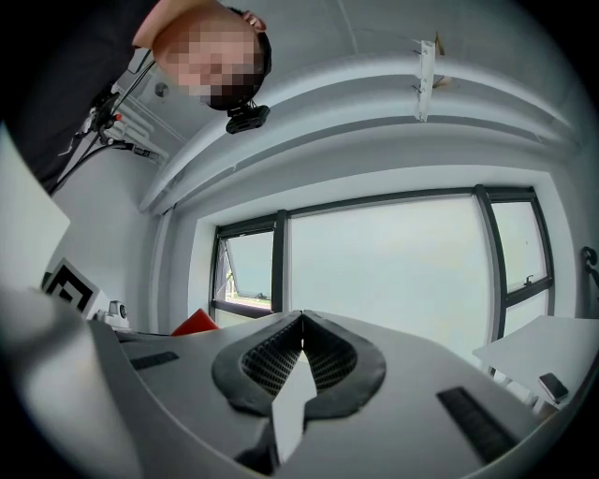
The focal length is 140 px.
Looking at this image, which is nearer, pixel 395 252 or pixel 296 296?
pixel 395 252

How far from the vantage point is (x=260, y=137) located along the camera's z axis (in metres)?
0.69

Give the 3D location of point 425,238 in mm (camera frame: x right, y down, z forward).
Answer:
(840, -4, 772)

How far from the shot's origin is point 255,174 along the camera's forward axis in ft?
3.47

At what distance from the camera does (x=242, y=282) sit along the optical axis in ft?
4.96

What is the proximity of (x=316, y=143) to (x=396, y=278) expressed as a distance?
1.00 meters

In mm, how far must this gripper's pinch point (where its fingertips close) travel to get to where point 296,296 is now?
1032

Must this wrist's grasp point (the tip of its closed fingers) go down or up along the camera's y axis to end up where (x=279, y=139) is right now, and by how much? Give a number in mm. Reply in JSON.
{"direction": "up", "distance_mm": 617}

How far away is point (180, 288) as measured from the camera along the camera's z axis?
1226 millimetres

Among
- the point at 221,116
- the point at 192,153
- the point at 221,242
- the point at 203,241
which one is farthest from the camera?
the point at 221,242

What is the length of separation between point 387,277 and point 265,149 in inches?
44.36

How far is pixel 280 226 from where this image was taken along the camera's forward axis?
1.16m

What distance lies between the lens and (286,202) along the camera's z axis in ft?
3.42

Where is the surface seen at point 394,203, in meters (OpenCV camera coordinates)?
(0.674, -0.253, 0.894)

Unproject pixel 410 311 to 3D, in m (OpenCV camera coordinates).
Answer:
(0.708, 0.467, 0.719)

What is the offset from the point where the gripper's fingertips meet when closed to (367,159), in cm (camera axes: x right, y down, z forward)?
(38.8, -50.5, 59.6)

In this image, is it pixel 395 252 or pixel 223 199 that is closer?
pixel 395 252

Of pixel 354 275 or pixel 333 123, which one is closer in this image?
pixel 333 123

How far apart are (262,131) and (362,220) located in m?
0.87

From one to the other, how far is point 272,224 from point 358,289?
0.85 metres

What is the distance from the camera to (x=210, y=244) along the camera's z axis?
1.45 m

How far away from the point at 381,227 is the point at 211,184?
4.905 feet

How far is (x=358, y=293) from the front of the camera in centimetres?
88.5

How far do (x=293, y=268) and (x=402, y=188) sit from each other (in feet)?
3.23

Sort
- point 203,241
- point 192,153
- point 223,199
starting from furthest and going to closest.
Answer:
1. point 203,241
2. point 223,199
3. point 192,153

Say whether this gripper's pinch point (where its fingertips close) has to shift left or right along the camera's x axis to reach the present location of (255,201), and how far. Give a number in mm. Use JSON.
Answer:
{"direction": "left", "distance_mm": 327}

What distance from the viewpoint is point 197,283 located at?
1.24 meters
